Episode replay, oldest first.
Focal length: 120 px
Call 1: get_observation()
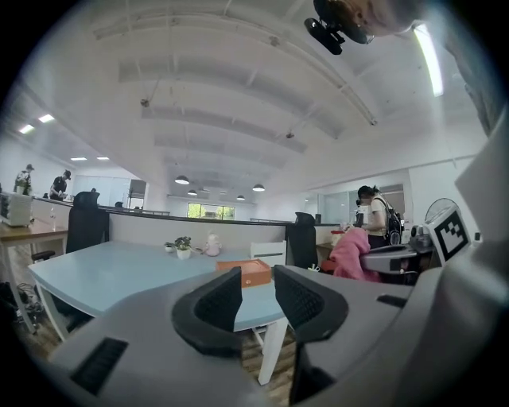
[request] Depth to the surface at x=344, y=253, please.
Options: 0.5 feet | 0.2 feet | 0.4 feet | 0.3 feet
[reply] 0.5 feet
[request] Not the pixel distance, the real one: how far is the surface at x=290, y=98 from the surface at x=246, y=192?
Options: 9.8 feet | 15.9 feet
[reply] 15.9 feet
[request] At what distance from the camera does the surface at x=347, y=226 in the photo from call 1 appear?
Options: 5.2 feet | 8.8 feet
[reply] 5.2 feet
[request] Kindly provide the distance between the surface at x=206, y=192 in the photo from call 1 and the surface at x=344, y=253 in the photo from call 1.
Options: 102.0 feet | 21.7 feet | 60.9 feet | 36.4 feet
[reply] 21.7 feet
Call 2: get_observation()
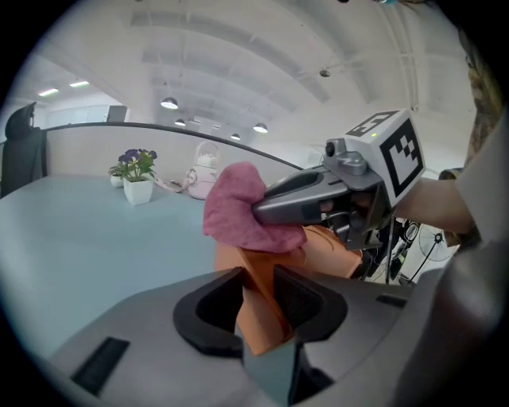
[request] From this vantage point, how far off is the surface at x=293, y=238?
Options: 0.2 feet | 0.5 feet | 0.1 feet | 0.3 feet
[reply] 0.5 feet
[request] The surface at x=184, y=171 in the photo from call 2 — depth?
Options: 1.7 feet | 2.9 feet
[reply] 1.7 feet
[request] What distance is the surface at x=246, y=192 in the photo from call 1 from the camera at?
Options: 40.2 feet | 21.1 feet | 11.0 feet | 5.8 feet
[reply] 21.1 feet
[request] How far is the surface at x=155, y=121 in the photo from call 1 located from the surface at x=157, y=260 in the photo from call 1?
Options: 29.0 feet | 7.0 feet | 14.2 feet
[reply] 14.2 feet
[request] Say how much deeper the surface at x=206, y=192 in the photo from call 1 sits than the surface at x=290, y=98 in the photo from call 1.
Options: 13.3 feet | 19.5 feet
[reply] 13.3 feet
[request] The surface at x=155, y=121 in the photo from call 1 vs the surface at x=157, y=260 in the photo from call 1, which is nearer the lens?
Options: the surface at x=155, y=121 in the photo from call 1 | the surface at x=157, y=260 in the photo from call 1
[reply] the surface at x=157, y=260 in the photo from call 1
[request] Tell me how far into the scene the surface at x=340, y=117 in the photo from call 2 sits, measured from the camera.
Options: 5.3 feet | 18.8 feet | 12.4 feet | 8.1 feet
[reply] 8.1 feet
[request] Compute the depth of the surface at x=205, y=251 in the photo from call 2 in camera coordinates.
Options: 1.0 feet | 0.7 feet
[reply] 0.7 feet
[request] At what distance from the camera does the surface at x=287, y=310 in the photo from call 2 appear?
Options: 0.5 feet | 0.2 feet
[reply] 0.2 feet
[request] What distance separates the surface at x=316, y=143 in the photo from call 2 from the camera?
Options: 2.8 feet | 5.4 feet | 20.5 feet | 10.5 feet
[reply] 10.5 feet
